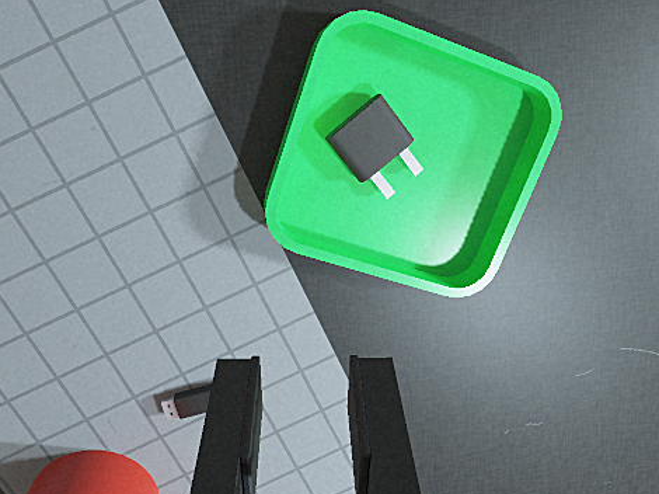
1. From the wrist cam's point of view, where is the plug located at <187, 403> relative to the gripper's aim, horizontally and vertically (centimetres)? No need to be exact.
8 cm to the left, 17 cm down
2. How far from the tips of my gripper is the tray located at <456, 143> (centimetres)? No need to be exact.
24 cm
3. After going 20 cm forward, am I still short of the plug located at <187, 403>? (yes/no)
no
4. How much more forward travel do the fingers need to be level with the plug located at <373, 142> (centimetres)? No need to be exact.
20 cm
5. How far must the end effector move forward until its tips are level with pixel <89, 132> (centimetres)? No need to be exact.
21 cm
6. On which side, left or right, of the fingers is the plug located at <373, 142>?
right
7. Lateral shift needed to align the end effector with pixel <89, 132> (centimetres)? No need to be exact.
12 cm to the left
